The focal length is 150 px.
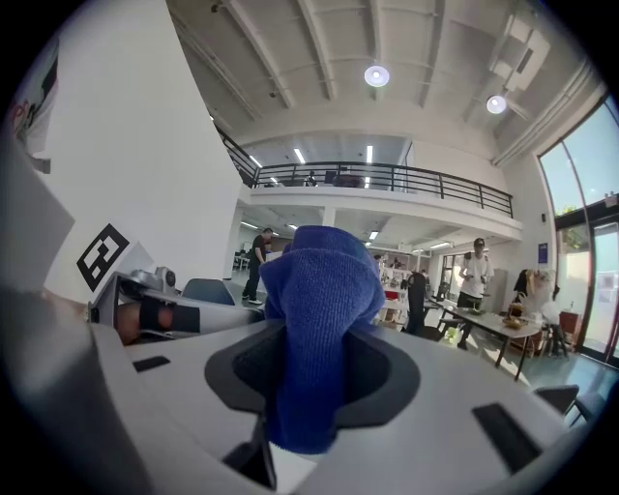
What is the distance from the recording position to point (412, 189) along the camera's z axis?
9.659ft

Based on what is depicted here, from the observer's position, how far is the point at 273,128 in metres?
4.13

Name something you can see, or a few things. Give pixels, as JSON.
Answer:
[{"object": "bunched blue cloth", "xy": [319, 291]}]

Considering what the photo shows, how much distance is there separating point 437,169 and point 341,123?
2.96 metres

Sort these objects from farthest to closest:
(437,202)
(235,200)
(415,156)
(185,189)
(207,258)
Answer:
(415,156) → (437,202) → (235,200) → (207,258) → (185,189)

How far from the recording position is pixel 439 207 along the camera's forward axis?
249.6 cm

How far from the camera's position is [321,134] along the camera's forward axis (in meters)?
3.85

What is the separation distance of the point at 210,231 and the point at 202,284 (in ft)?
2.51

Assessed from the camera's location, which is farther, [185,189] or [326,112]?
[326,112]

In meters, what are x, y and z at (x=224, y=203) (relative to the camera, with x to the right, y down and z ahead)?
(-1.072, -0.537, 1.593)

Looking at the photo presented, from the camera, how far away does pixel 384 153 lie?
467.1 centimetres

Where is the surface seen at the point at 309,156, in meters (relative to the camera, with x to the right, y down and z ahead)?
(-0.110, -4.112, 5.950)

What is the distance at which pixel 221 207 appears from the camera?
155.1 cm

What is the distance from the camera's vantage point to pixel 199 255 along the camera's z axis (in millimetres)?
1349

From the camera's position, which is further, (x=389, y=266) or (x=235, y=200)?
(x=389, y=266)

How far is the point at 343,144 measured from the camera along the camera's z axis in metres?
4.90

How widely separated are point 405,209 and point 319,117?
3.80 metres

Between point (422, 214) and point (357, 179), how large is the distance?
5.986 feet
